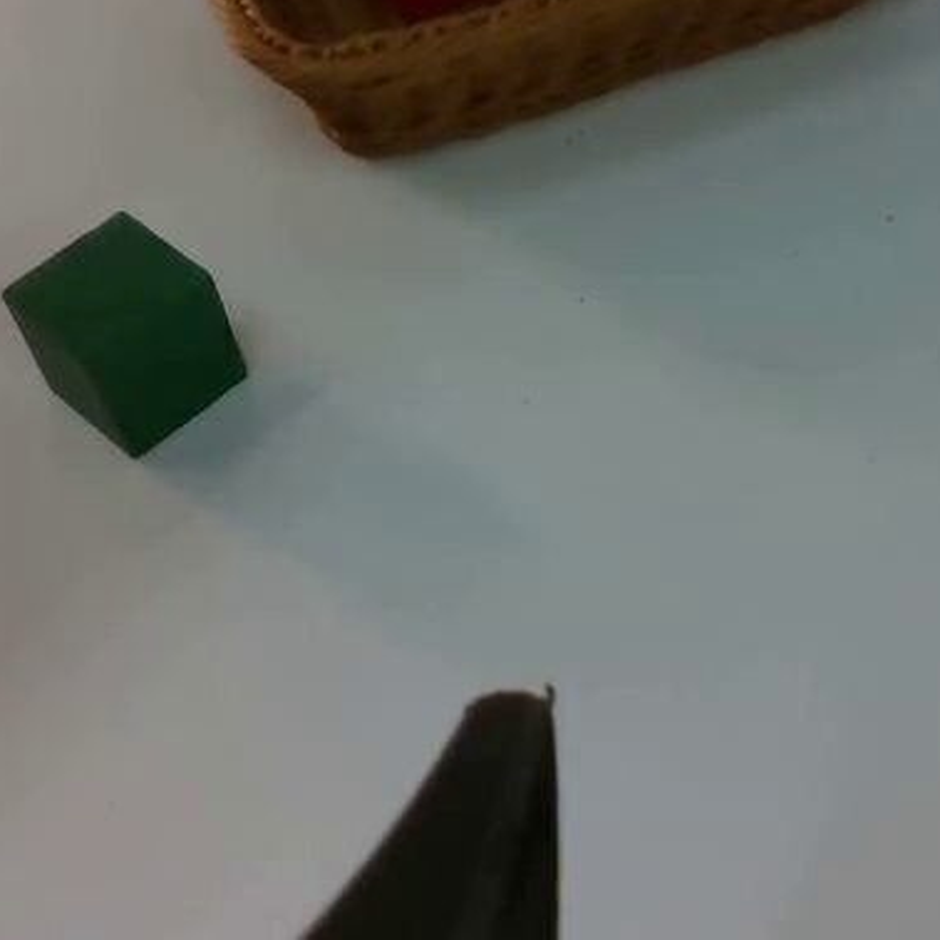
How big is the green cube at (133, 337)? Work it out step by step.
Actual span ≈ 6.9 cm
Edges: (71, 243), (189, 421)
Span in the image = √((189 - 71)² + (421 - 243)²) = 214 px
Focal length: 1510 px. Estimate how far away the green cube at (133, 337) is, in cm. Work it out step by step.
Depth = focal length · actual span / span in the image = 1510 · 6.9 / 214 = 48.7 cm
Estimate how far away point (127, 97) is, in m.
0.625
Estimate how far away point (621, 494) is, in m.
0.481
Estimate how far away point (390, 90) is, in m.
0.553
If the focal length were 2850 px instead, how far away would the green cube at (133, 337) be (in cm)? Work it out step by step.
Depth = focal length · actual span / span in the image = 2850 · 6.9 / 214 = 91.9 cm
